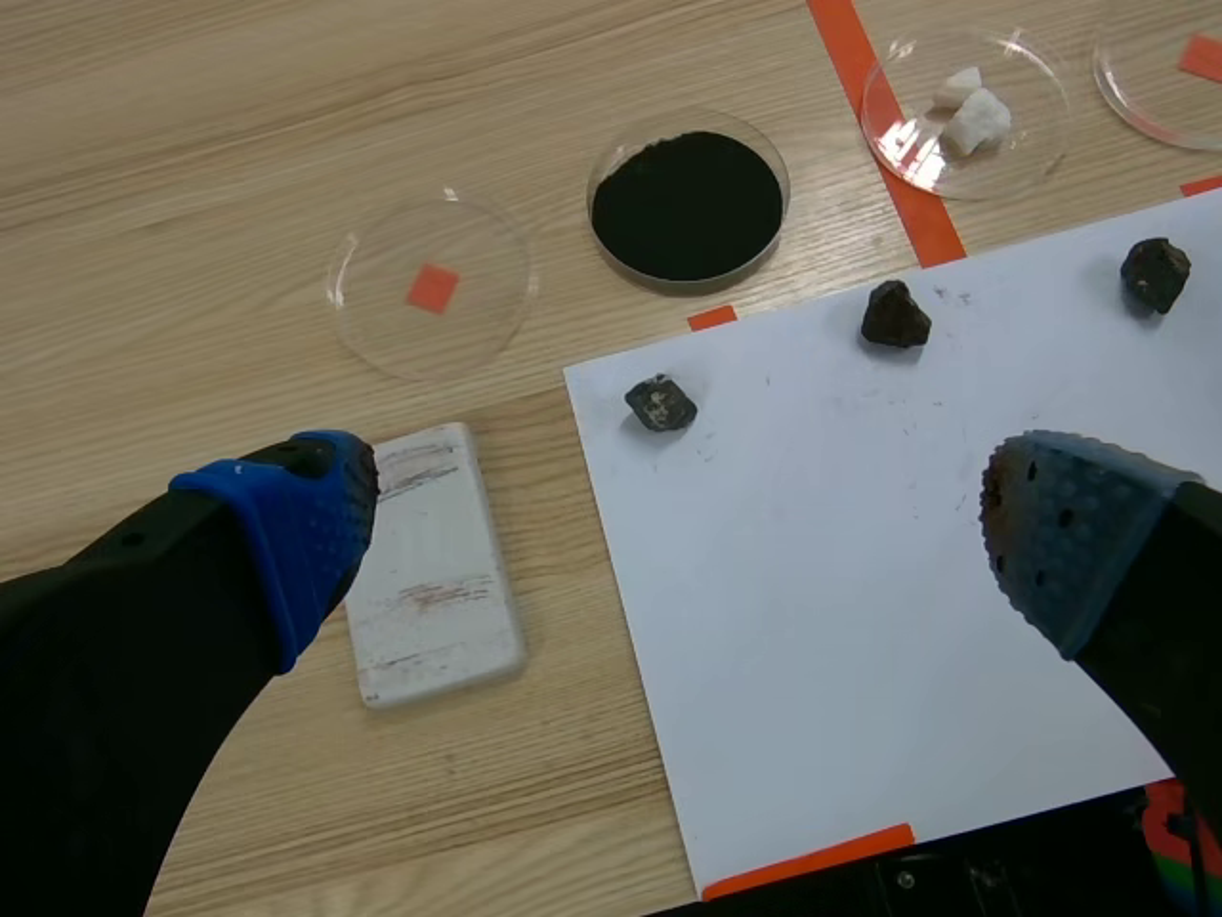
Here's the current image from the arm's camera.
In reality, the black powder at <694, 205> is 8.3 centimeters wide.
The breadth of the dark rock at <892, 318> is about 2.3 centimeters.
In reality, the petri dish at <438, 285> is 9.2 centimeters wide.
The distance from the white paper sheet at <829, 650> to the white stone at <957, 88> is 24.8 centimeters.
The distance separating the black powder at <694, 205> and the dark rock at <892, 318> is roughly 10.1 centimeters.
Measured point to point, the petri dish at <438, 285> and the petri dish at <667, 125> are 13.0 centimeters apart.
